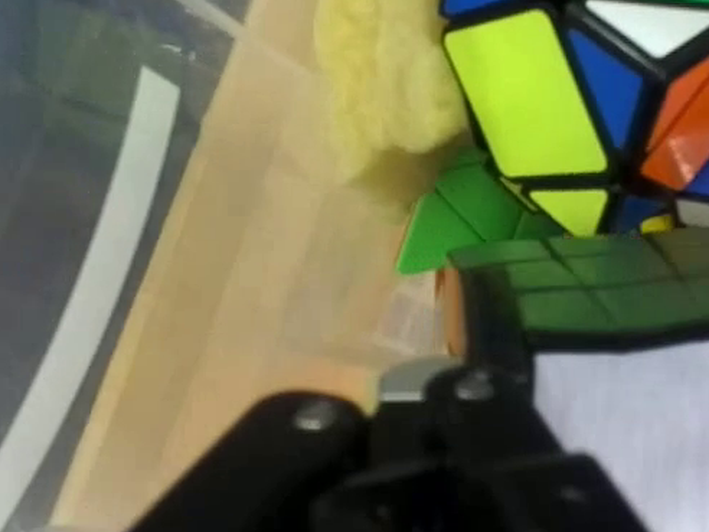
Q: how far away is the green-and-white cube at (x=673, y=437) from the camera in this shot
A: 6.0 inches
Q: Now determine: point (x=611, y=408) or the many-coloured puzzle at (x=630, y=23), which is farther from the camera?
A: the many-coloured puzzle at (x=630, y=23)
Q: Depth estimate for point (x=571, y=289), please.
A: 6.7 inches
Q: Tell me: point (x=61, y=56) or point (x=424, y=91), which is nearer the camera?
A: point (x=61, y=56)
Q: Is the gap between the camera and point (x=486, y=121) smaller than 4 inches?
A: no
